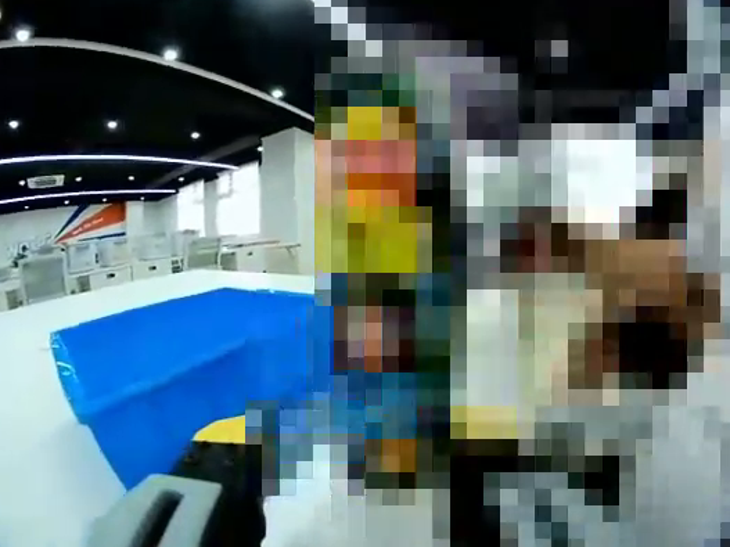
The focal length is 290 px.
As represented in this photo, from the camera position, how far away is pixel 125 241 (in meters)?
1.778

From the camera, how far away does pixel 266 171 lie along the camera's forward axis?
4.228m

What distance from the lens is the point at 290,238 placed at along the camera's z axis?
4182mm

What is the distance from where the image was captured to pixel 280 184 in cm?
415.1

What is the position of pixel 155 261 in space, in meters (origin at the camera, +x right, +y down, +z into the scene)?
(-1.773, -0.114, 2.019)

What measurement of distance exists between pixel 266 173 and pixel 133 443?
469.3 centimetres

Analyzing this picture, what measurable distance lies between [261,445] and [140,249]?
8.666 ft

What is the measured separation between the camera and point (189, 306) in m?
0.270

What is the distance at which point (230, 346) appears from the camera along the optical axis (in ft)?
0.473

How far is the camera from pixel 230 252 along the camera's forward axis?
9.011ft

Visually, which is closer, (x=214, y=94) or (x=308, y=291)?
(x=308, y=291)

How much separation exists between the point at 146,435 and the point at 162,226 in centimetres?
675.5

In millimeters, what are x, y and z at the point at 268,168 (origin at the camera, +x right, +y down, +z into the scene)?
(-1514, -1666, 4215)

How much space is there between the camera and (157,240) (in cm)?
207.1

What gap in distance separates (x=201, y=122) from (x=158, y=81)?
1.242 metres

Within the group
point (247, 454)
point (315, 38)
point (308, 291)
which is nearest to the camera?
point (247, 454)

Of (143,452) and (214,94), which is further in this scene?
(214,94)

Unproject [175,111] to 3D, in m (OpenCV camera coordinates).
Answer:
(-2.473, -2.162, 2.803)

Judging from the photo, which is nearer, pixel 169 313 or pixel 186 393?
pixel 186 393

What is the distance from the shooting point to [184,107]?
2.798 metres

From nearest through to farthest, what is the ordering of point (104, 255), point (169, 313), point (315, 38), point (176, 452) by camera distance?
point (176, 452) < point (169, 313) < point (104, 255) < point (315, 38)

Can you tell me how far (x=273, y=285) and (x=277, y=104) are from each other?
11.273ft

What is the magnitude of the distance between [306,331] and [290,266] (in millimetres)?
3822
